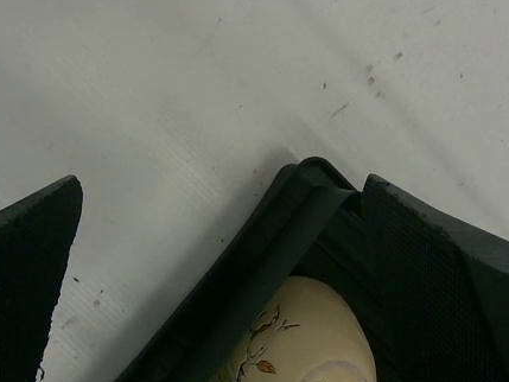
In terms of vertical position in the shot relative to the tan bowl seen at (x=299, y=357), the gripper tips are further up.
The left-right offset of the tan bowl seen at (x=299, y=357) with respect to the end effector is 4 cm to the right.
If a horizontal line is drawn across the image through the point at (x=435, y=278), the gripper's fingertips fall above it.
